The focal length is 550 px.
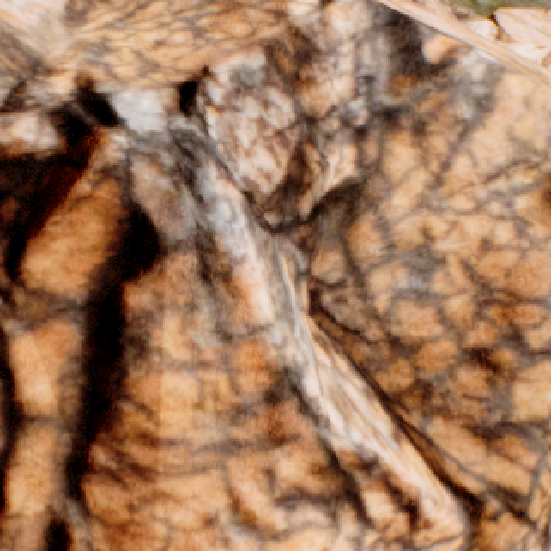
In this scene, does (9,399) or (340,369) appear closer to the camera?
(9,399)

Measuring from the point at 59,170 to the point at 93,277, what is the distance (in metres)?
0.88

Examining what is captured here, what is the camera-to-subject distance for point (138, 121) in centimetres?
439

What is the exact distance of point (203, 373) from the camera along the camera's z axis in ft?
13.9

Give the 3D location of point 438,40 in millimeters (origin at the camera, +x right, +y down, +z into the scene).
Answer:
(1571, -2349, 5629)

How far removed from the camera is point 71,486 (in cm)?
448

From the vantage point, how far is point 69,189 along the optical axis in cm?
406

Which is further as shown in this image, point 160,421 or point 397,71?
point 397,71

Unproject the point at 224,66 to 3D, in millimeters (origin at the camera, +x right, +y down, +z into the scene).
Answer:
(-485, -1882, 4814)

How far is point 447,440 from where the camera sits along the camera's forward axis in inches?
217

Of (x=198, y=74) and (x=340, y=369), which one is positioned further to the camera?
(x=340, y=369)

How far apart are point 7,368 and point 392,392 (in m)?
3.56

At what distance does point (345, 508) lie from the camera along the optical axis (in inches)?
189

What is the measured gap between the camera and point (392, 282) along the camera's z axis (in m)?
5.64

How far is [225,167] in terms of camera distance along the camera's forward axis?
4.53 m

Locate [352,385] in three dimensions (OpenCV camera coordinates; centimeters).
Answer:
(68, 102, 540)

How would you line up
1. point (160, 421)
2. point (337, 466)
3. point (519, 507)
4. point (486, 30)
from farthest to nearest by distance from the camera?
point (486, 30)
point (519, 507)
point (337, 466)
point (160, 421)

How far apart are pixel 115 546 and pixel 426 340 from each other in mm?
3384

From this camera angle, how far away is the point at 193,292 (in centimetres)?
410

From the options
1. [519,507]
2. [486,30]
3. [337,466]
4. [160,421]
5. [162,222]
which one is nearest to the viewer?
[162,222]

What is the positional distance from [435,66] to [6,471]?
5470mm

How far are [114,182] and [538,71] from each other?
5.80 m

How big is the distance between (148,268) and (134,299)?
28cm
